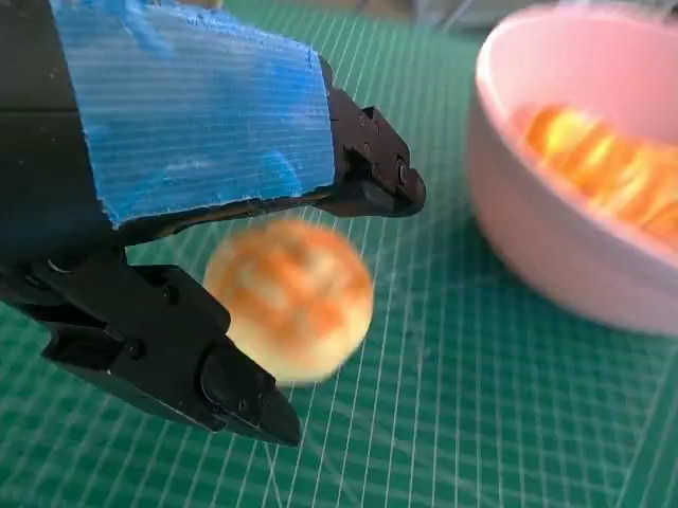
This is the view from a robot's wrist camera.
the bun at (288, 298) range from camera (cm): 15.9
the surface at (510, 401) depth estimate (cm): 19.4
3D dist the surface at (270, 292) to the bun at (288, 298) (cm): 0.7
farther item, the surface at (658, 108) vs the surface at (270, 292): surface at (658, 108)
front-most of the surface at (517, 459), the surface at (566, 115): surface at (517, 459)
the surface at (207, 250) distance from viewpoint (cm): 22.5
